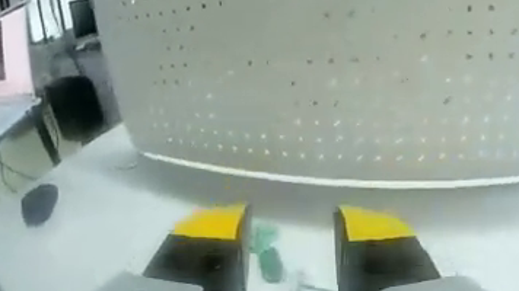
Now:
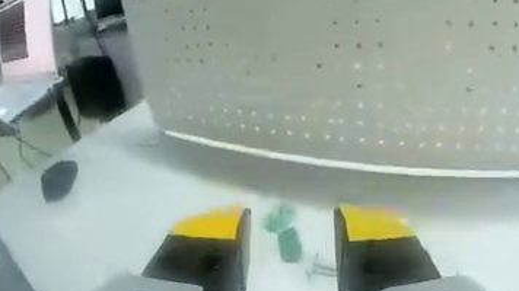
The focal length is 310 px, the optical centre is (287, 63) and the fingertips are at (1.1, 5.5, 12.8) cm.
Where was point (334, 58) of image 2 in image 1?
[311, 75]
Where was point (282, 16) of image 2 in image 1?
[256, 33]
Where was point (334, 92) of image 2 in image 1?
[312, 108]
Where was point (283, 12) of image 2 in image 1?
[258, 29]
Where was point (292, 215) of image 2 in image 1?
[273, 236]
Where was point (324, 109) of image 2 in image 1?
[302, 127]
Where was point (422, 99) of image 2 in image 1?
[401, 112]
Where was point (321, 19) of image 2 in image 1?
[297, 34]
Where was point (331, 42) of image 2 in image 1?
[307, 59]
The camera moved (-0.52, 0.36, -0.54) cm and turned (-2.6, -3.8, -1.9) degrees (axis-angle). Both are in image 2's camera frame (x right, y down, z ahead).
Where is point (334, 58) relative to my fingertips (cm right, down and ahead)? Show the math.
In image 1: (311, 75)
Lens distortion: small
Without the rotation = (311, 75) rotated by (2.6, 3.8, 1.9) degrees = (332, 62)
Parallax in y = 62 − 58 = 4 px, too small to triangulate
Estimated depth ≈ 36.4 cm
Right of the camera = (x − centre x) × depth ÷ focal length = (334 − 287) × 36.4 ÷ 310 = 5.5 cm
Down from the camera = (y − centre y) × depth ÷ focal length = (58 − 63) × 36.4 ÷ 310 = -0.6 cm
From the fingertips = (right, down, depth) − fingertips = (5.5, -0.6, 36.4) − (1.1, 5.5, 12.8) = (4.4, -6.1, 23.6) cm
Between the fingers? no
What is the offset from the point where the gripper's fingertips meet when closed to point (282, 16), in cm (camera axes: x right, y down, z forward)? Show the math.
In image 1: (256, 33)
Lens distortion: small
Without the rotation = (256, 33) rotated by (2.6, 3.8, 1.9) degrees = (278, 18)
Parallax in x = 278 − 282 = -4 px, too small to triangulate
Estimated depth ≈ 37.2 cm
Right of the camera = (x − centre x) × depth ÷ focal length = (282 − 287) × 37.2 ÷ 310 = -0.6 cm
Down from the camera = (y − centre y) × depth ÷ focal length = (16 − 63) × 37.2 ÷ 310 = -5.6 cm
From the fingertips = (right, down, depth) − fingertips = (-0.6, -5.6, 37.2) − (1.1, 5.5, 12.8) = (-1.7, -11.1, 24.4) cm
Between the fingers? no
